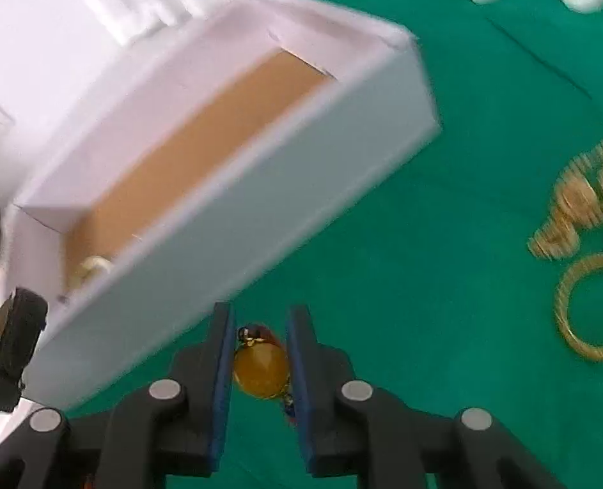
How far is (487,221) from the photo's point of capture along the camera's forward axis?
25.9 centimetres

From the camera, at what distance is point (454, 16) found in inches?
14.80

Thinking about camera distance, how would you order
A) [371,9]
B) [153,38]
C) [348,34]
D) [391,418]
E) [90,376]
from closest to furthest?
[391,418], [348,34], [90,376], [371,9], [153,38]

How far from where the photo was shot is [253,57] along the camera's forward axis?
1.628 feet

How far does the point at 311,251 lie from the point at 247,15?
13.41 inches

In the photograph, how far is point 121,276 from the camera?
270 millimetres

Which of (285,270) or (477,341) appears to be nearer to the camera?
(477,341)

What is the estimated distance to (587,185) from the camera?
0.726 ft

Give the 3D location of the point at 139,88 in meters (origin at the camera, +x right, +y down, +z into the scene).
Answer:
(-0.211, -0.204, 0.456)

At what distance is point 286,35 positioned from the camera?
423mm

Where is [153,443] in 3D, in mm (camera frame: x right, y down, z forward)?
(-26, 37, 62)

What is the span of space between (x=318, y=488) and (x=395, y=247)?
0.177 metres

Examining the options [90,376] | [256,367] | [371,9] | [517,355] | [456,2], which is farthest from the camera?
[371,9]

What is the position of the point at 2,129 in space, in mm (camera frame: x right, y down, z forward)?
(-833, -306, 830)

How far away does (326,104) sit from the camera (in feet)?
0.834

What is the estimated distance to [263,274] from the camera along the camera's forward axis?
329mm

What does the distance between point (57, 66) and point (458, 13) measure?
104.3 centimetres

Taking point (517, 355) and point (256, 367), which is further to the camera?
point (517, 355)

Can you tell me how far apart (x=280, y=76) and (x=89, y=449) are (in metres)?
0.462

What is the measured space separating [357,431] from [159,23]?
1.138 m

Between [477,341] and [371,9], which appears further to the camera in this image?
[371,9]

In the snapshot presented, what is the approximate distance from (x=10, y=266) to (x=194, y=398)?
1.497 feet

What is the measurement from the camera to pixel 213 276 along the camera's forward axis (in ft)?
1.028
